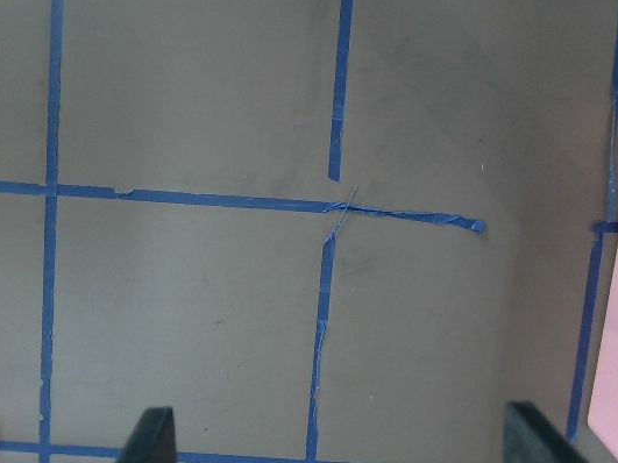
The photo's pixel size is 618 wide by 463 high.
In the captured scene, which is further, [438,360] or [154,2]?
[438,360]

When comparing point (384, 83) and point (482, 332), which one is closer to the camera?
point (384, 83)

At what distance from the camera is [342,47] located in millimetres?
454

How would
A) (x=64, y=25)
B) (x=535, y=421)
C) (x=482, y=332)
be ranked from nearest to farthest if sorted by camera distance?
1. (x=535, y=421)
2. (x=64, y=25)
3. (x=482, y=332)

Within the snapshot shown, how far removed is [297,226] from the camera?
471mm

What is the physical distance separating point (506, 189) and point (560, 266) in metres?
0.085

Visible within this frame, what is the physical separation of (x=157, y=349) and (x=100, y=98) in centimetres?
22.4

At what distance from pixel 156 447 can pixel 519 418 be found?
0.291 feet

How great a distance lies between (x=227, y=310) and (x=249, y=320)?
0.071 feet

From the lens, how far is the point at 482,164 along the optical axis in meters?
0.470

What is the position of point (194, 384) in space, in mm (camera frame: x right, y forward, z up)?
(-103, 486, -138)

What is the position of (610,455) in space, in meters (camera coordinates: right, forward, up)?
(0.277, 0.506, -0.206)

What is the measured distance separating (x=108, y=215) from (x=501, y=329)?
360 millimetres

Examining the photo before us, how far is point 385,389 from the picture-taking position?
0.491 m

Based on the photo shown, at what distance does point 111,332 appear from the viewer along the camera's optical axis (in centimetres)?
47.7

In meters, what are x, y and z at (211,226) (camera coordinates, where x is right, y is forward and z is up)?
(-0.085, 0.469, 0.005)

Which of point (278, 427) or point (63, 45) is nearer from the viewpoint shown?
point (63, 45)

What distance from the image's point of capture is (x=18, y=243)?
465 millimetres

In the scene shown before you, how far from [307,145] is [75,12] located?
8.84 inches

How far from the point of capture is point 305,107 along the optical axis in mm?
459

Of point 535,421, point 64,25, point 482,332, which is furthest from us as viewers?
point 482,332

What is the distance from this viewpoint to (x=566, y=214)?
47.7cm

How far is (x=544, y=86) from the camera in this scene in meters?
0.463
